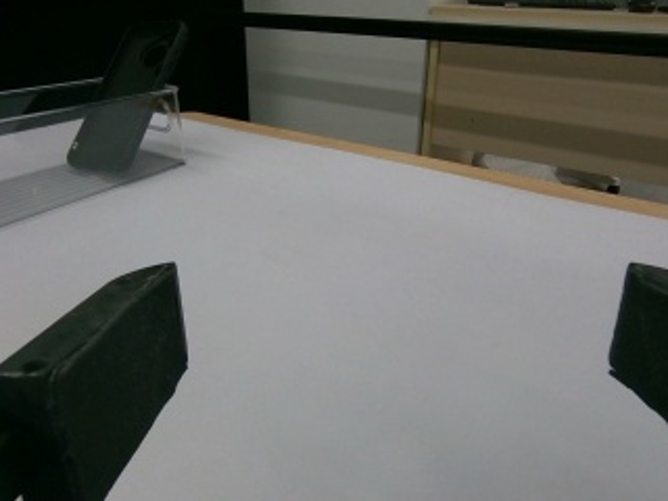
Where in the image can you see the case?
(124,94)

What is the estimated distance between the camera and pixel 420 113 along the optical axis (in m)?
1.49

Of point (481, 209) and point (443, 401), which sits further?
point (481, 209)

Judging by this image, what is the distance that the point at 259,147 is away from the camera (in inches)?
20.09

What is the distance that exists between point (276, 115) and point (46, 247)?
158.8 centimetres

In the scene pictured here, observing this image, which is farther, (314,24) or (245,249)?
(314,24)

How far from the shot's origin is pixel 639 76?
44.52 inches

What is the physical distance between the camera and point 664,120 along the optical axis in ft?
3.75

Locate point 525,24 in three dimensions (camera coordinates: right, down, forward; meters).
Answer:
(0.512, -0.607, 1.183)

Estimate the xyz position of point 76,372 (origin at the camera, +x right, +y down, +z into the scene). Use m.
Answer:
(-0.034, 0.016, 0.061)

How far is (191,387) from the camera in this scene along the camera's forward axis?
205 mm

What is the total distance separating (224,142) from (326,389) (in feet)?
1.29

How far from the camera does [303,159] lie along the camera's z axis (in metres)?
0.47

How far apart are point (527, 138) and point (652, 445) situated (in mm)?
1347

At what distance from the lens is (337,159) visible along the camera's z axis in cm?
47.1

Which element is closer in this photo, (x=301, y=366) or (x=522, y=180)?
(x=301, y=366)

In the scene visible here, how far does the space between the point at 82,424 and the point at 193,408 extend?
14.2 cm

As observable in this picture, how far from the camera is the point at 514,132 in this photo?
1.38 meters
